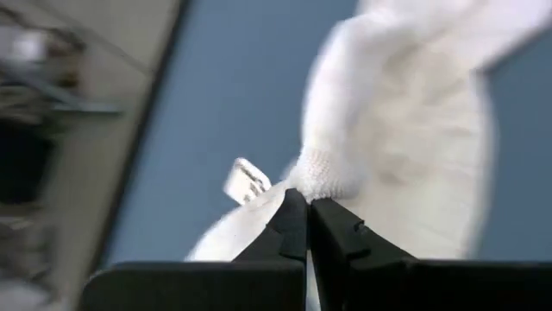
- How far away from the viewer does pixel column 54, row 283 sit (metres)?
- It's roughly 1.927 m from the lens.
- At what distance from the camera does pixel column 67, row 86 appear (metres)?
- Its depth is about 2.347 m.
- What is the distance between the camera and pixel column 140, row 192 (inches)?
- 17.6 in from the camera.
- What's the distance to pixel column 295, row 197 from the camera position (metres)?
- Depth: 0.096 m.
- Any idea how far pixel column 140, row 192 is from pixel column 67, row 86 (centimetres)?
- Best guess: 254.9 cm.
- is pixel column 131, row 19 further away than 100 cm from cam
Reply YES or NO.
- YES
